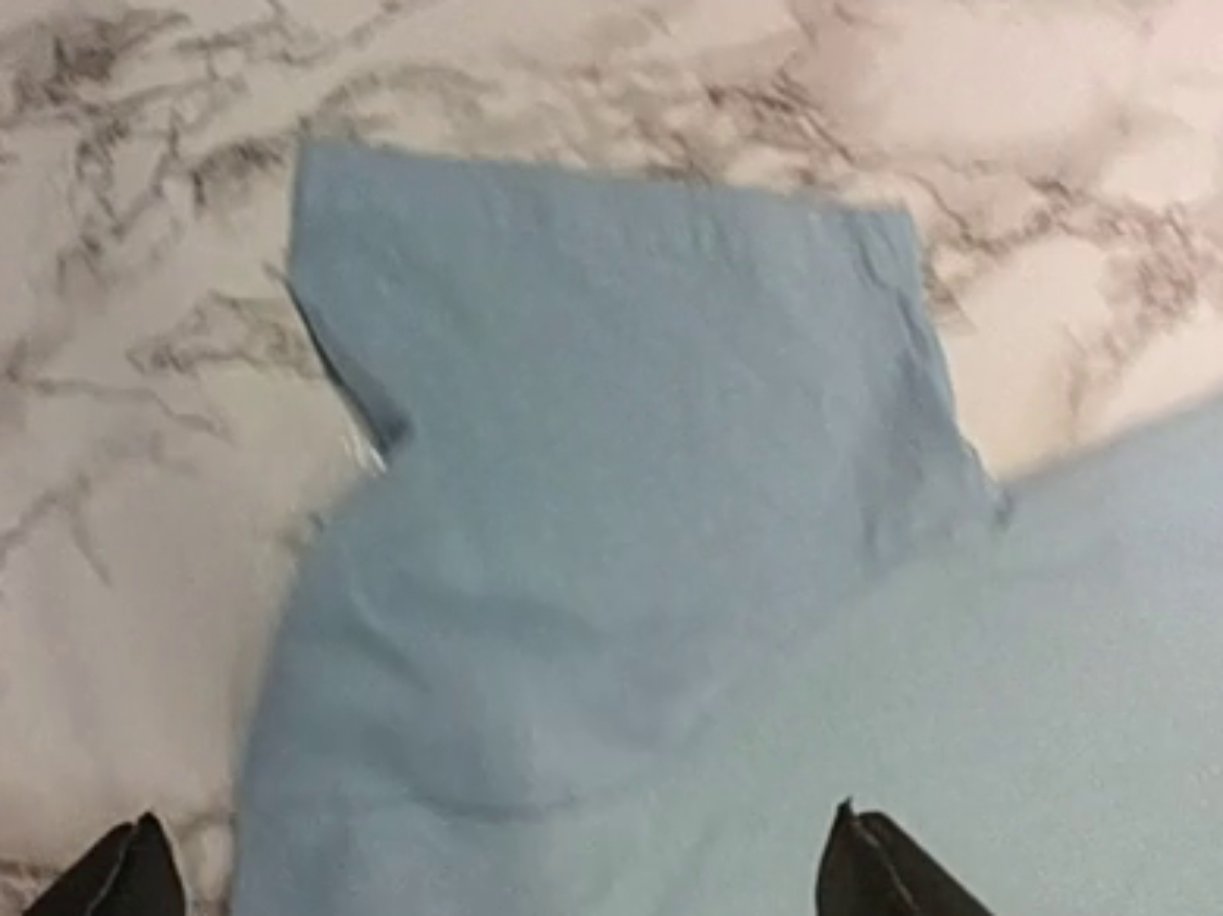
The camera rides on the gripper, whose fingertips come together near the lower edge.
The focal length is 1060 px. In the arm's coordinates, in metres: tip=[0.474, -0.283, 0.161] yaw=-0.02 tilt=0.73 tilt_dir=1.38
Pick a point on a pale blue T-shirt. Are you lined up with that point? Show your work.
Pale blue T-shirt: at (682, 578)
Going straight down, the gripper lands at: (407, 741)
Error right in the picture: about 0.068 m
Error up in the picture: about 0.037 m
Picture right, in the arm's axes = (cos(yaw), sin(yaw)) = (cos(-0.02), sin(-0.02)) = (1.000, -0.020)
Picture up, in the arm's axes = (-sin(yaw), cos(yaw)) = (0.020, 1.000)
Move = error right * picture right + error up * picture up = 0.068 * (1.000, -0.020) + 0.037 * (0.020, 1.000) = (0.069, 0.036) m
New position = tip + move = (0.474, -0.283) + (0.069, 0.036) = (0.543, -0.247) m
Length of the move = sqrt(0.069^2 + 0.036^2) = 0.078 m
Lined up (within 0.02 m)? 0.078 >= 0.02, so no
